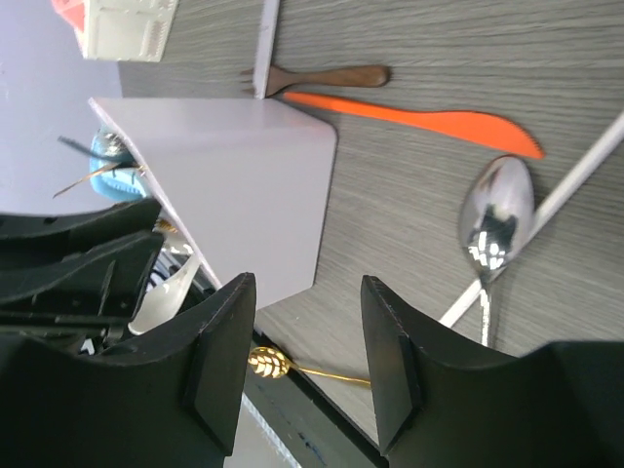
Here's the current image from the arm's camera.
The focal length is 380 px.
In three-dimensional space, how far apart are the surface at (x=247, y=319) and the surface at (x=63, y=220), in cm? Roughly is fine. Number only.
20
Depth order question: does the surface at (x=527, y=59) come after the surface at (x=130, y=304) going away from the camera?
No
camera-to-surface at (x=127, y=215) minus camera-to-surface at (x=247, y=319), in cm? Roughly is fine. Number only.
12
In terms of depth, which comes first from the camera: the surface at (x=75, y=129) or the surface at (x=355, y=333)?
surface at (x=355, y=333)
